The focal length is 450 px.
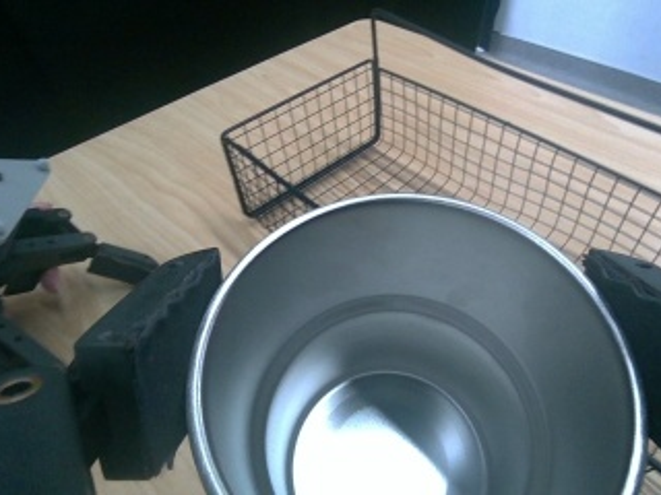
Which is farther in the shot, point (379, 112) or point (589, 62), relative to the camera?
point (589, 62)

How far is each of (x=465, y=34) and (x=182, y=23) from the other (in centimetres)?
82.6

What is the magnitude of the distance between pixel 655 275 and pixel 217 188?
0.360 metres

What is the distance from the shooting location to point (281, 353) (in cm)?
9.4

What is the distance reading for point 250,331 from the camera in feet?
0.277

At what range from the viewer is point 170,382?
7.3 centimetres

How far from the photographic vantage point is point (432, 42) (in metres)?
0.561

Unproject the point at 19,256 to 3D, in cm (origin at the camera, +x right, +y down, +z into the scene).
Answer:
(-17.4, 0.5, 26.4)

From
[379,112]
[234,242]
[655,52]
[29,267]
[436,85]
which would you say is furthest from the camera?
[655,52]

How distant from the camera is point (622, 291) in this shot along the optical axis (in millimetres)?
77

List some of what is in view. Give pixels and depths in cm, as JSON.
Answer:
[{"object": "basket", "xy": [308, 133], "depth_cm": 43.7}, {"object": "cup", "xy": [412, 361], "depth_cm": 10.5}]

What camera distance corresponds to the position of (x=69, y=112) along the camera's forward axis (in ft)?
3.526

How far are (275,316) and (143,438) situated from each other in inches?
1.22

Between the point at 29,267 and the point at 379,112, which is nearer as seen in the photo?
the point at 29,267

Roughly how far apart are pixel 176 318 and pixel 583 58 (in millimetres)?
2057

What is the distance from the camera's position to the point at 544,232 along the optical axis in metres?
0.324

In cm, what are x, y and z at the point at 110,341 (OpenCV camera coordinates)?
(-3.0, 1.3, 6.4)

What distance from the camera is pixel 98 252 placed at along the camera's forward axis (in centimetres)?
30.0
